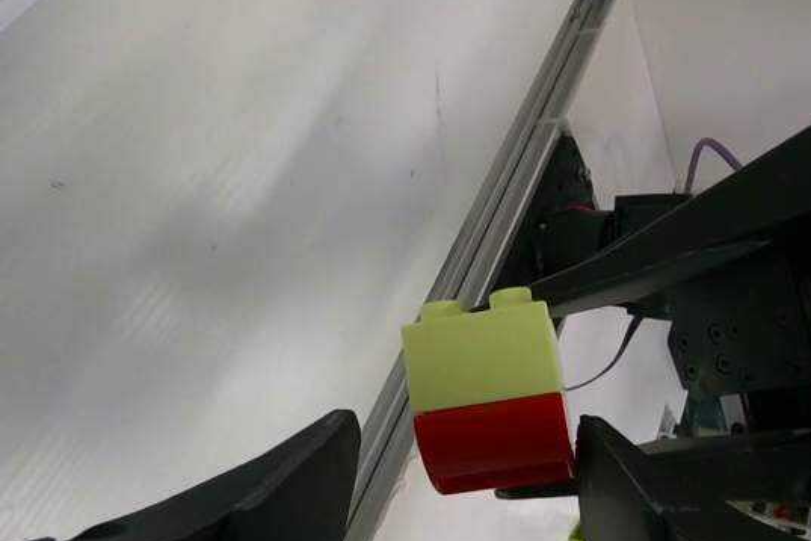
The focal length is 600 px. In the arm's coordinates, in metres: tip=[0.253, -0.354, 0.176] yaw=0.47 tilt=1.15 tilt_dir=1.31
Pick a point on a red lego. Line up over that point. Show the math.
Red lego: pixel (505, 445)
Going straight down, the gripper lands at: (136, 369)
Gap right in the image ≈ -0.012 m (as if seen from straight overhead; perspective puts the point's pixel right of the landing spot)
Gap up in the image ≈ 0.001 m
Image right, in the arm's axes = (cos(yaw), sin(yaw)) = (cos(0.47), sin(0.47)) = (0.892, 0.453)
Image up, in the arm's axes = (-sin(yaw), cos(yaw)) = (-0.453, 0.892)
Move = gap right · image right + gap up · image up = -0.012 · (0.892, 0.453) + 0.001 · (-0.453, 0.892) = (-0.011, -0.005) m
Goal = tip + move = (0.253, -0.354) + (-0.011, -0.005) = (0.242, -0.359) m
Distance to move = √((-0.011)² + (-0.005)²) = 0.012 m
Lined up to begin with (within 0.02 m)? 0.012 < 0.02, so yes
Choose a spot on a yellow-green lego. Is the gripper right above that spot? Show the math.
Yellow-green lego: pixel (491, 355)
Going straight down, the gripper lands at: (136, 369)
Gap right in the image ≈ -0.010 m (as if seen from straight overhead; perspective puts the point's pixel right of the landing spot)
Gap up in the image ≈ 0.020 m
Image right, in the arm's axes = (cos(yaw), sin(yaw)) = (cos(0.47), sin(0.47)) = (0.892, 0.453)
Image up, in the arm's axes = (-sin(yaw), cos(yaw)) = (-0.453, 0.892)
Move = gap right · image right + gap up · image up = -0.010 · (0.892, 0.453) + 0.020 · (-0.453, 0.892) = (-0.018, 0.013) m
Goal = tip + move = (0.253, -0.354) + (-0.018, 0.013) = (0.235, -0.341) m
Distance to move = √((-0.018)² + 0.013²) = 0.022 m
Lined up (within 0.02 m)? 0.022 ≥ 0.02, so no
